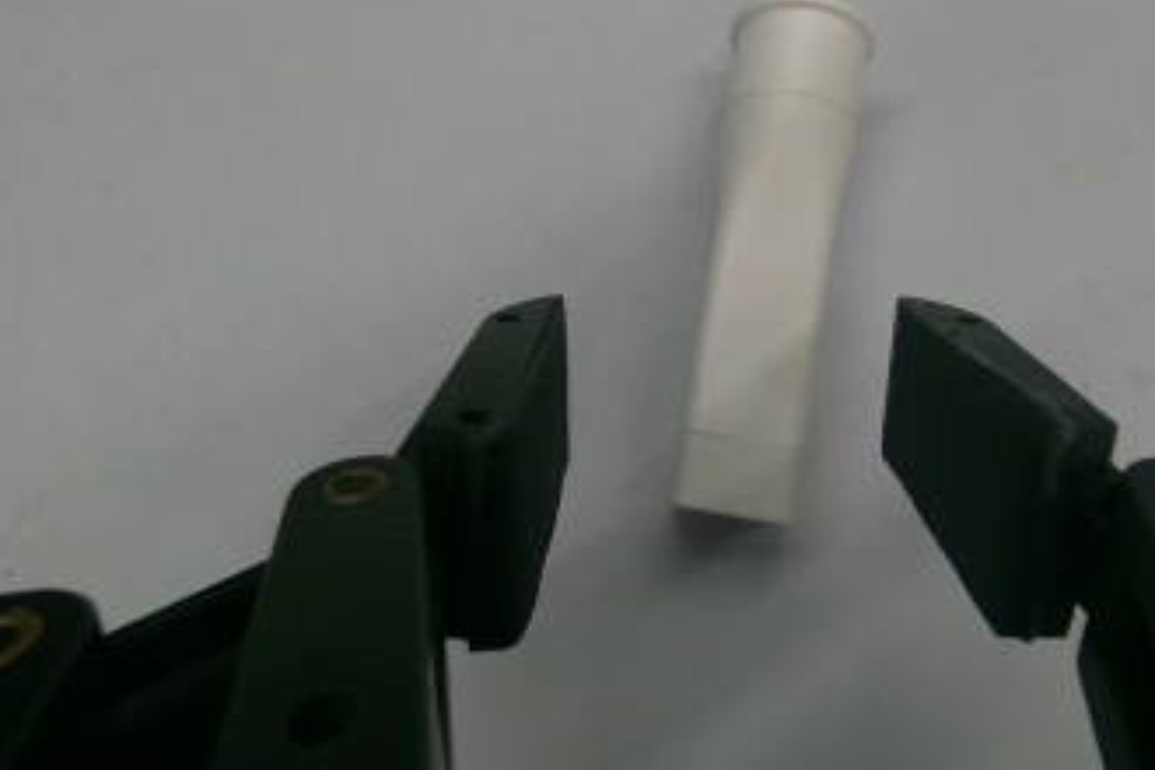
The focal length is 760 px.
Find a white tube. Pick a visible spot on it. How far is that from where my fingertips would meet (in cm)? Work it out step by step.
Where the fingertips would meet: pixel (743, 400), depth ~ 11.4 cm
White tube: pixel (799, 36), depth ~ 13.0 cm
Ahead = object depth - fingertip depth = 13.0 - 11.4 = 1.6 cm
Right of the fingertips ~ 1.1 cm
Down from the fingertips ~ -6.1 cm
Total distance = sqrt(ahead**2 + right**2 + down**2) = sqrt(1.6**2 + 1.1**2 + (-6.1)**2) = 6.4 cm
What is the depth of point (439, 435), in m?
0.075
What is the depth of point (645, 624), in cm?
13.3
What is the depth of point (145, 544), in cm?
14.2
